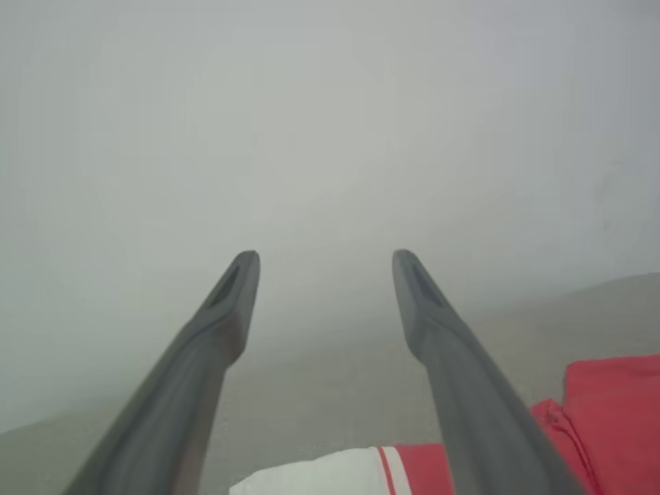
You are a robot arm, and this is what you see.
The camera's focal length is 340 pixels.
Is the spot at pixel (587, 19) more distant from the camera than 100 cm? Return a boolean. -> false
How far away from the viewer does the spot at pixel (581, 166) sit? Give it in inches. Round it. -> 25 in
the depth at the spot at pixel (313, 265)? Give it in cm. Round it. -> 59 cm
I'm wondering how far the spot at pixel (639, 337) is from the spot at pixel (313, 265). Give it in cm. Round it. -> 47 cm
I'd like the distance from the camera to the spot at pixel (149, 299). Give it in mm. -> 549 mm
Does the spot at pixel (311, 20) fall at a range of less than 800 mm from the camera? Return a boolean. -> true
